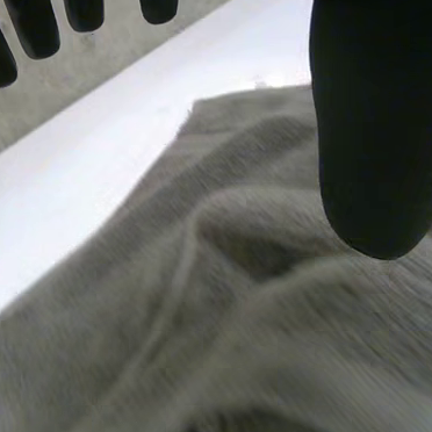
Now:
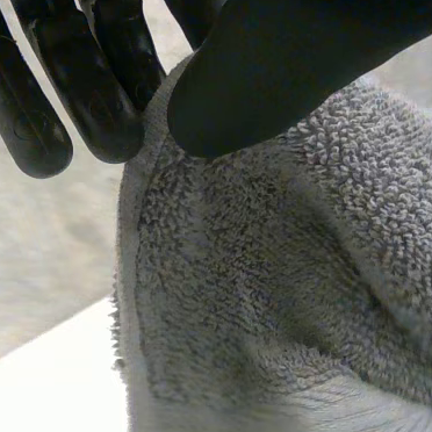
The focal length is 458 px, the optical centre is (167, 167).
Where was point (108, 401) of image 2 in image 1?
[21, 207]
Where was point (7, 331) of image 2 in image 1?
out of view
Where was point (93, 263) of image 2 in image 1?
out of view
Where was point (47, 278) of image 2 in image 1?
out of view
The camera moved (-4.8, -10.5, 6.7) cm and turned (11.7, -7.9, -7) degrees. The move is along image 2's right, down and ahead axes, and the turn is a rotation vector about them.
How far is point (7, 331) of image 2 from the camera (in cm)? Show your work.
Match in image 1: out of view, so can't triangulate
Estimated depth ~ 59.7 cm
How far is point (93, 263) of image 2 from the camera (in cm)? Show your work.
Match in image 1: out of view, so can't triangulate
Estimated depth ~ 65.1 cm
